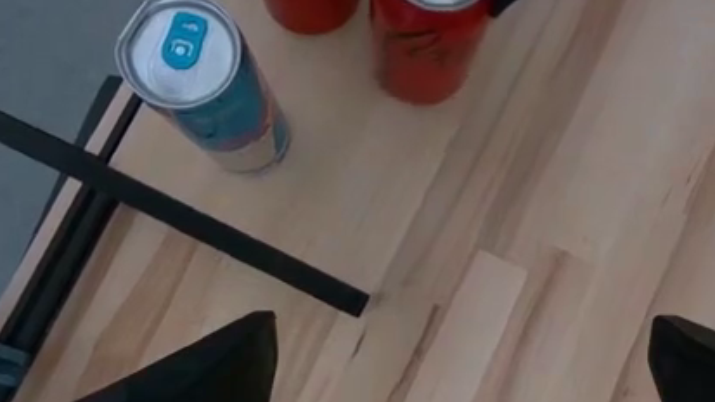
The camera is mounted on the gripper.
<question>Find the depth of the point at (52, 267). Roughly is fine.</question>
<answer>approximately 0.41 meters</answer>
<question>Find the depth of the point at (30, 250). Roughly is fine.</question>
<answer>approximately 0.42 meters</answer>
<question>Find the depth of the point at (293, 179). Roughly is fine.</question>
<answer>approximately 0.38 meters</answer>
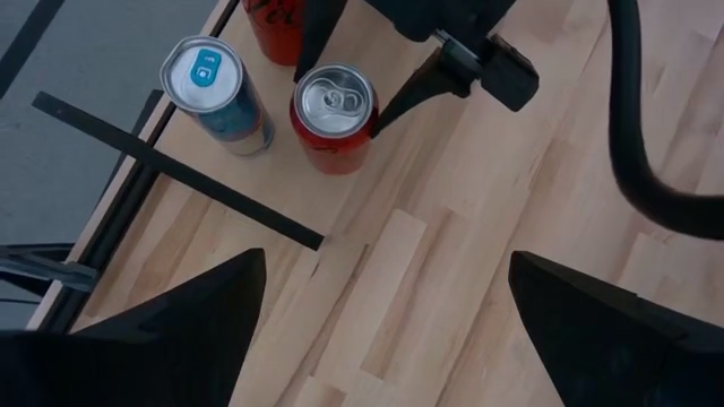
<question>Find the depth of the point at (166, 70). Roughly is fine.</question>
<answer>approximately 0.23 meters</answer>
<question>Find the depth of the point at (560, 338). Roughly is fine.</question>
<answer>approximately 0.09 meters</answer>
<question>Find the depth of the point at (95, 60). Roughly is fine.</question>
<answer>approximately 1.25 meters</answer>
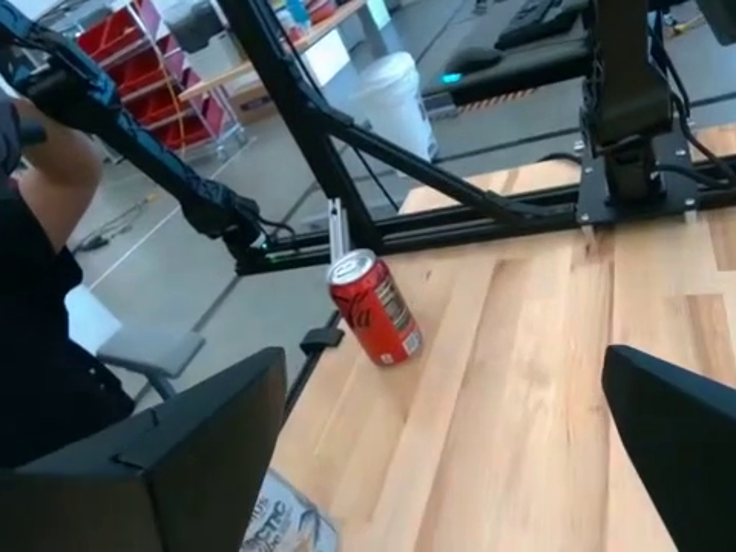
<question>Find the depth of the point at (218, 95). Roughly is fine.</question>
<answer>approximately 4.81 meters</answer>
<question>Find the depth of the point at (454, 377). Roughly is fine.</question>
<answer>approximately 0.49 meters</answer>
<question>Find the depth of the point at (351, 466). Roughly is fine.</question>
<answer>approximately 0.47 meters</answer>
